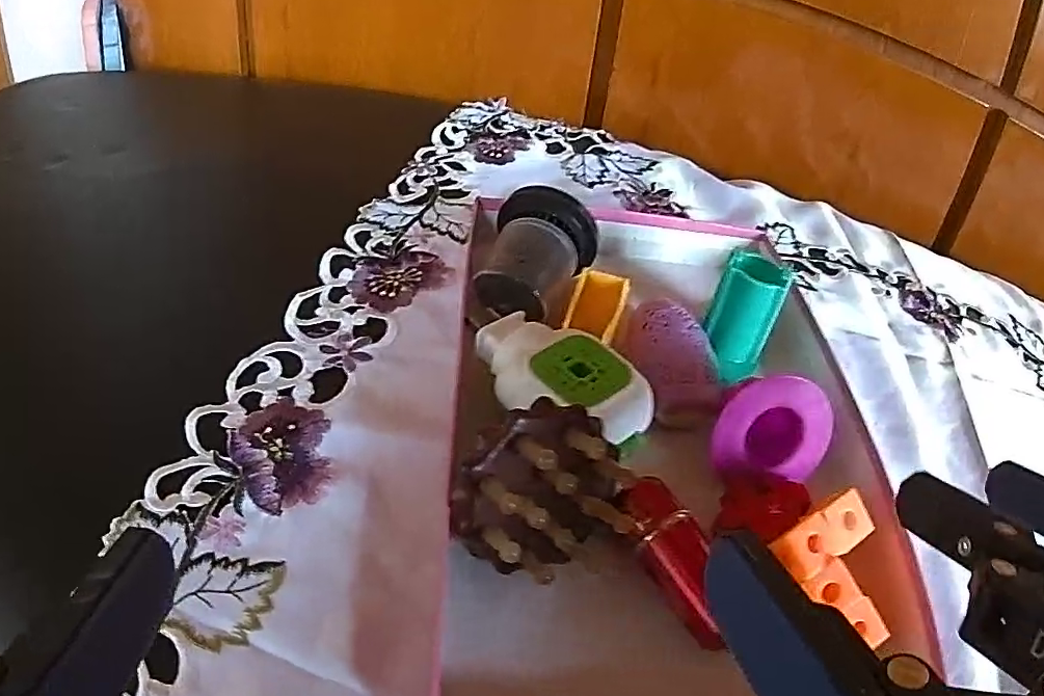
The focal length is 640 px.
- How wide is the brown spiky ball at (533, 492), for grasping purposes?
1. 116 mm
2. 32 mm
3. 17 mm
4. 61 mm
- 4. 61 mm
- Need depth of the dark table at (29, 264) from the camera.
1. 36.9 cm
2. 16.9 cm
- 1. 36.9 cm
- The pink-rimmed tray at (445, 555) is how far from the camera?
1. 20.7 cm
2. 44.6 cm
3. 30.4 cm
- 1. 20.7 cm
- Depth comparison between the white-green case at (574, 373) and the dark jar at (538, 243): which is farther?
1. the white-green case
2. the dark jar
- 2. the dark jar
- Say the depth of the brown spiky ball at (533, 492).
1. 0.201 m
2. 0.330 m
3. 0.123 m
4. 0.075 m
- 1. 0.201 m
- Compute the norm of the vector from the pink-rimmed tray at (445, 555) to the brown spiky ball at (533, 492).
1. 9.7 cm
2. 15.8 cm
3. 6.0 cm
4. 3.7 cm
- 4. 3.7 cm
